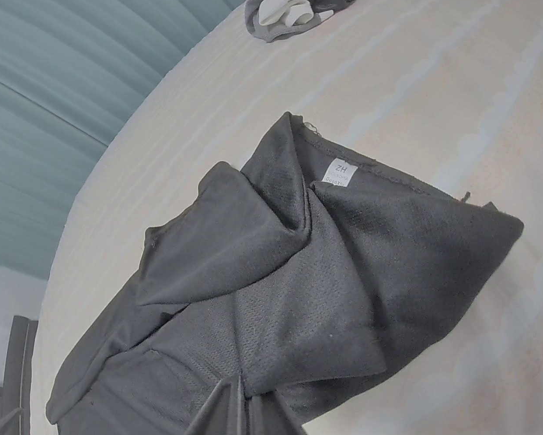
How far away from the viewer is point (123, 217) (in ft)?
1.22

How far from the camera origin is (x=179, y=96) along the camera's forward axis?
0.54m

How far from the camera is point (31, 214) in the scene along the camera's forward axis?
3.999ft

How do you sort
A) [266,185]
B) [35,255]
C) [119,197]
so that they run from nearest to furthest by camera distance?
[266,185] → [119,197] → [35,255]

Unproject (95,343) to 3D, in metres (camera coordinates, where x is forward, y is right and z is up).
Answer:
(0.205, -0.222, -0.154)

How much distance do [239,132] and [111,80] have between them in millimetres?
1458

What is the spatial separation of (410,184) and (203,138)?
0.899ft

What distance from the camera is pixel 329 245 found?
11.4cm

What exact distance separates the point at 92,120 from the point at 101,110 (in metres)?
0.09

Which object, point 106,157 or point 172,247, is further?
point 106,157

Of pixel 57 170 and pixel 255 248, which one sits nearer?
pixel 255 248

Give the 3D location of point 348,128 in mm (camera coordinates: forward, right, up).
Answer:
(177, 62, 71)

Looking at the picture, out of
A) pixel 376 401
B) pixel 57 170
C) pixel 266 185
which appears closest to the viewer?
pixel 376 401

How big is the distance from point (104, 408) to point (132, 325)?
4.42 inches

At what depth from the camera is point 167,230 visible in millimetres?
228

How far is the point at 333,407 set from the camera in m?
0.09

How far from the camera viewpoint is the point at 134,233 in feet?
1.00

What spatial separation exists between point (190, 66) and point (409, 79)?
2.556 feet

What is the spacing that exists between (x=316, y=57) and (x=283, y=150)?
19.1 centimetres

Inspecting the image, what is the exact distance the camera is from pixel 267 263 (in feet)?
0.42

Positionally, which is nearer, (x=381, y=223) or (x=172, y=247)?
(x=381, y=223)

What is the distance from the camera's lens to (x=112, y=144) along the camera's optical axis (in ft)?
3.45

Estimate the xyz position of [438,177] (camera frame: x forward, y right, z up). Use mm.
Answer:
(122, 99, 27)
